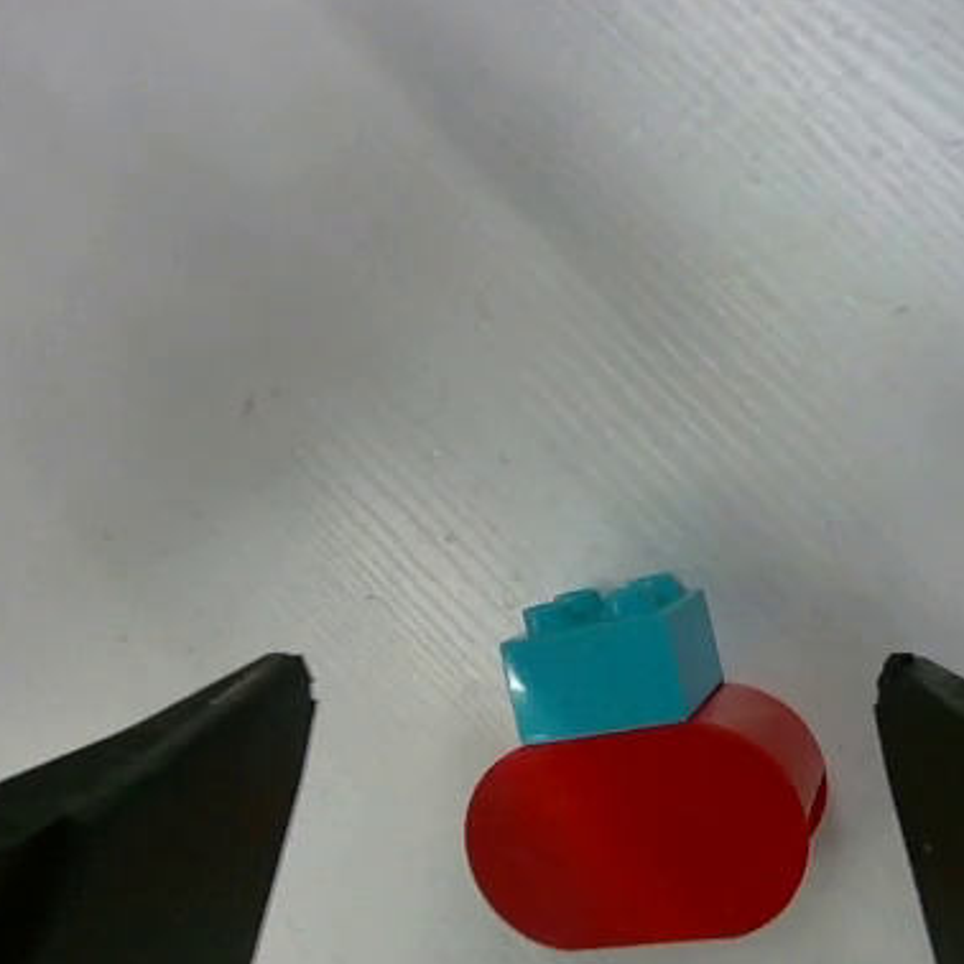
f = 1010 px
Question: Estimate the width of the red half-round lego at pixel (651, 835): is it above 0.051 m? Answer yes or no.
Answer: no

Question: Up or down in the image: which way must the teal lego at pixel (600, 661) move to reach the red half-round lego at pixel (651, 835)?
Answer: down

